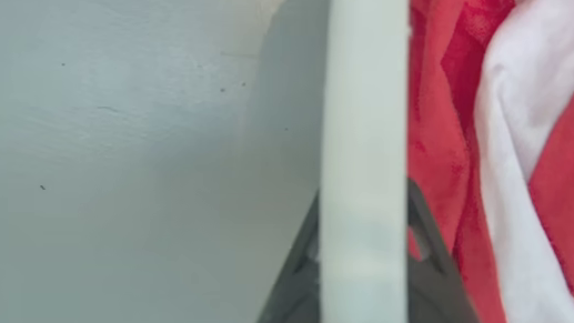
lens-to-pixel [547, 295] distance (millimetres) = 128
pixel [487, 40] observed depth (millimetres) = 139
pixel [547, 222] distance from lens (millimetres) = 132
